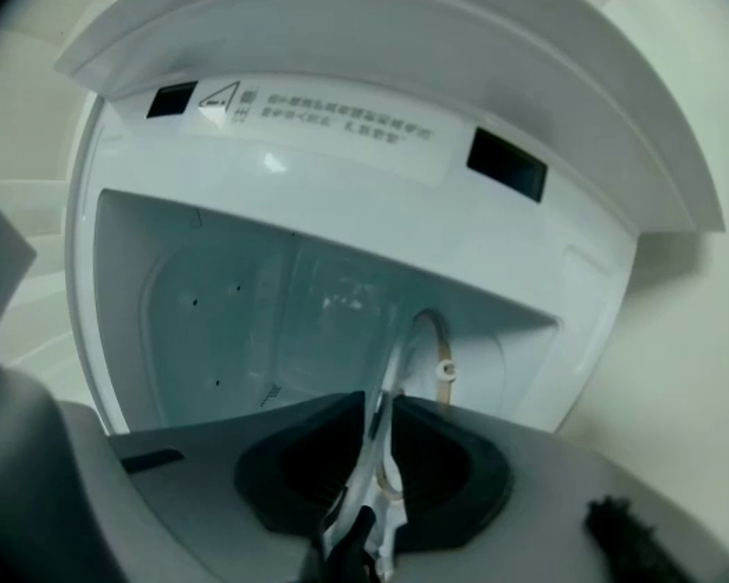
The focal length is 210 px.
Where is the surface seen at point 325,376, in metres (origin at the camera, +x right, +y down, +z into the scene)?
(-0.066, 0.143, 0.337)

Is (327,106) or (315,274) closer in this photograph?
(327,106)

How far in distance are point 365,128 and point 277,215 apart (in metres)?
0.029

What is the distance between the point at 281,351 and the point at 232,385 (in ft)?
0.331

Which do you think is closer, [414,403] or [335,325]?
[414,403]

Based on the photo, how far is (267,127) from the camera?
0.136 feet

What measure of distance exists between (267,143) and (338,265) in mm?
253

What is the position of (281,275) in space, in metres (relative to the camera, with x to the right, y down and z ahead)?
(-0.112, -0.021, 0.272)

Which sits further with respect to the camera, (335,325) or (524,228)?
(335,325)

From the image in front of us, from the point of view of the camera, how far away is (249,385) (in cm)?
26.8

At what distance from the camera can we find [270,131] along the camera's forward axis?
42 millimetres

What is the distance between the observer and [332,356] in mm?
328

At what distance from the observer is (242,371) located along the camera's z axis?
250 mm

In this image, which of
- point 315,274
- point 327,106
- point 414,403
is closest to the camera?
point 327,106

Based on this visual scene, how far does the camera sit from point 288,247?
26.4 cm

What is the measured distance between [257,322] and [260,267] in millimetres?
79

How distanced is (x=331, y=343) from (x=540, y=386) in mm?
294

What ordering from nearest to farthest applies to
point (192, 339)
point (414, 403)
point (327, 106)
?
point (327, 106) < point (414, 403) < point (192, 339)

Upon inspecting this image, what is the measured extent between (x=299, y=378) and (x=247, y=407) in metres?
0.097

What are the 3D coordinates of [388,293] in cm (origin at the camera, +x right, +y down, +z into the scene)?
(3.4, 0.3, 30.4)

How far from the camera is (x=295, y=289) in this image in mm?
301

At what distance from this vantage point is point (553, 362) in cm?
5.5

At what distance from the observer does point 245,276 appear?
20.7 cm
